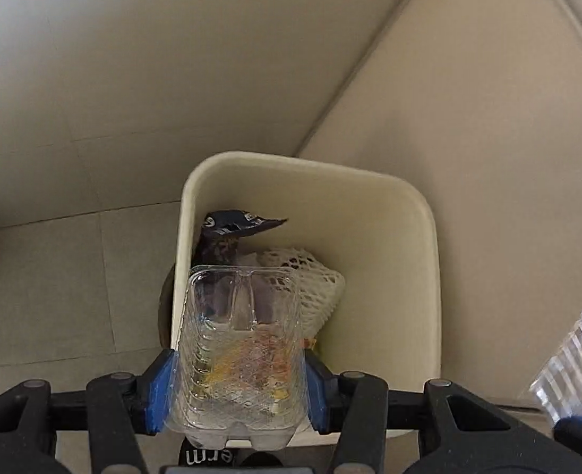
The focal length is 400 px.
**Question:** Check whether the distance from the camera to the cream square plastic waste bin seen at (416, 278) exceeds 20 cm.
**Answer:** yes

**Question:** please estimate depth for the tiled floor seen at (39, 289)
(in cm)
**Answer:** 62.7 cm

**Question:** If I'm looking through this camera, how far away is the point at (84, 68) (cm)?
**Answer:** 29.0 cm

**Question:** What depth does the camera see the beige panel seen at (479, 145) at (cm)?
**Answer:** 27.6 cm

